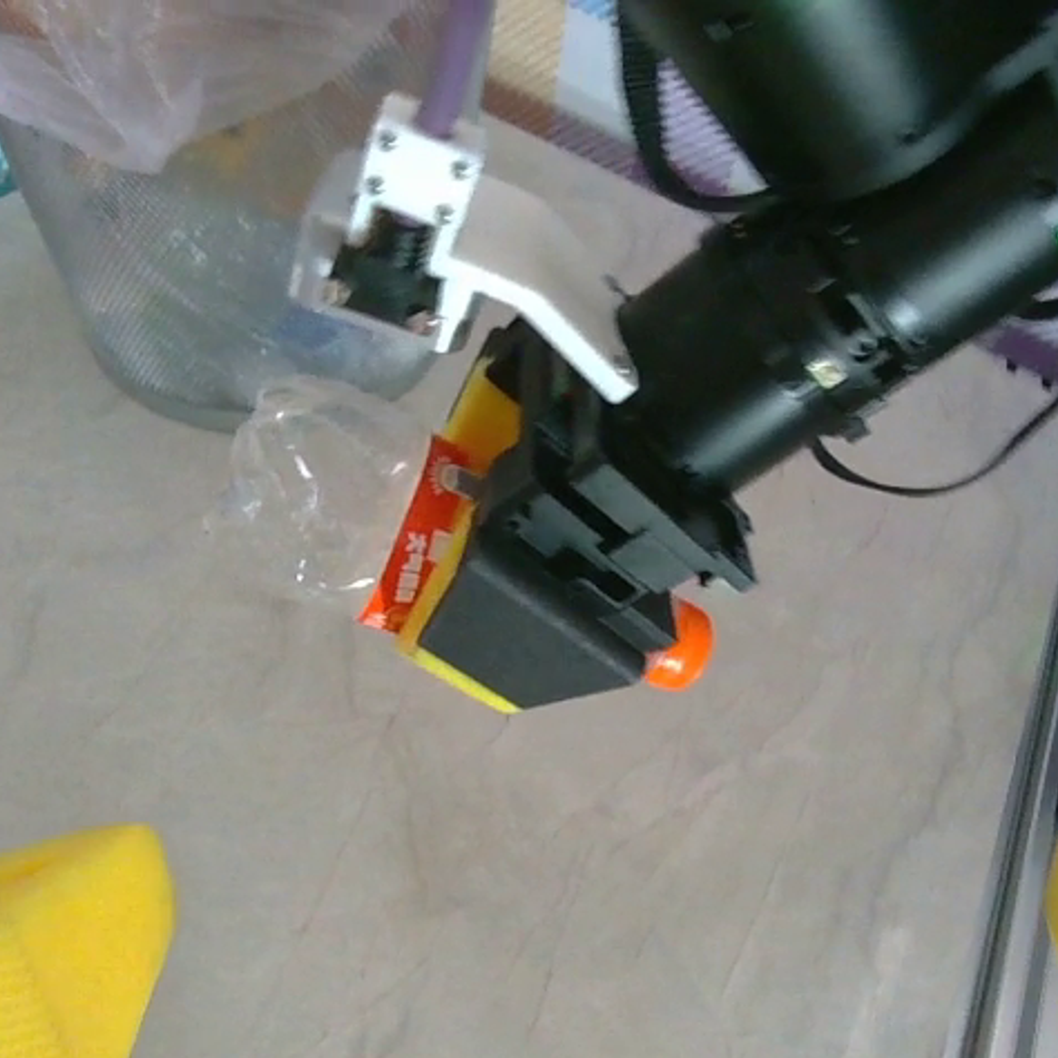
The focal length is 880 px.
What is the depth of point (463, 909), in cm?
36.3
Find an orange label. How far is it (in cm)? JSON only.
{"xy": [422, 536], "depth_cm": 23.1}
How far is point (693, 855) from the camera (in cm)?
39.5
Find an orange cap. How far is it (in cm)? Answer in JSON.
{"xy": [695, 641], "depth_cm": 28.1}
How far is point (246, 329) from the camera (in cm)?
43.2
